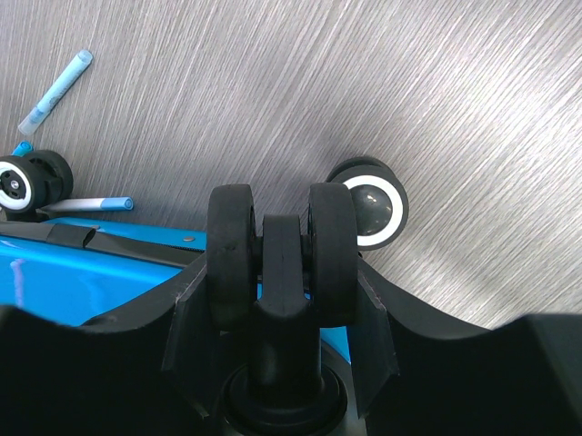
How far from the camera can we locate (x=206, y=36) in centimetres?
27.2

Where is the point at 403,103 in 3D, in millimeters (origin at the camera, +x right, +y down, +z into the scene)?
(74, -77, 238)

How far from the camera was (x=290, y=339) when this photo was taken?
103mm

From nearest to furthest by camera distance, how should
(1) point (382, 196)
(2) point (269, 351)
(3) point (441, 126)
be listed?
(2) point (269, 351)
(1) point (382, 196)
(3) point (441, 126)

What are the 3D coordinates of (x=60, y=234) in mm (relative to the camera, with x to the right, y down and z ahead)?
(-156, 12, 238)

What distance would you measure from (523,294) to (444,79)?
15.7cm

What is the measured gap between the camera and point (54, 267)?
8.61 inches

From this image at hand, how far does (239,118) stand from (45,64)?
0.692ft

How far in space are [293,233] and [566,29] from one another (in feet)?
0.673

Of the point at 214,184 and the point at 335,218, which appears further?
the point at 214,184

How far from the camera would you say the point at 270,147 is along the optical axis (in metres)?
0.279

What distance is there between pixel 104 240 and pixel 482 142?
0.255 metres

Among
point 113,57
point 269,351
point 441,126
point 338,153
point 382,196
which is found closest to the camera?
point 269,351

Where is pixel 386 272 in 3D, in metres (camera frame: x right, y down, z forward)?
(0.073, 0.042, 0.275)

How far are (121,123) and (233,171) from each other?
0.394 ft

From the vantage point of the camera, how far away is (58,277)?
218 mm

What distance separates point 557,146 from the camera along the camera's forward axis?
0.708 feet

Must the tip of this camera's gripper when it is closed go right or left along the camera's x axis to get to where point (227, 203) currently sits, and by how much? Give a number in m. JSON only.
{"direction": "left", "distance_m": 0.019}

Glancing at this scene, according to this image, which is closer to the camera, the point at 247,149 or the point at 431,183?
the point at 431,183

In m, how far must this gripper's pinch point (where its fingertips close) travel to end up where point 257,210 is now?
0.154

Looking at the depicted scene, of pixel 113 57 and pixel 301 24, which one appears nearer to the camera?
pixel 301 24

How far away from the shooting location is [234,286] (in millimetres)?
110

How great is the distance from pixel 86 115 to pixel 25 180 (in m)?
0.080

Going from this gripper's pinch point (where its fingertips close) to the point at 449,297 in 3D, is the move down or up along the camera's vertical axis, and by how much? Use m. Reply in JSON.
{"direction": "down", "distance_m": 0.042}

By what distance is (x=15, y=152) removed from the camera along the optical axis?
35.8 cm

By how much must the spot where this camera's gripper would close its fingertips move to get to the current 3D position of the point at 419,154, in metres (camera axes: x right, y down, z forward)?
(0.090, -0.061, 0.094)

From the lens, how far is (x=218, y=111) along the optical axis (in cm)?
28.6
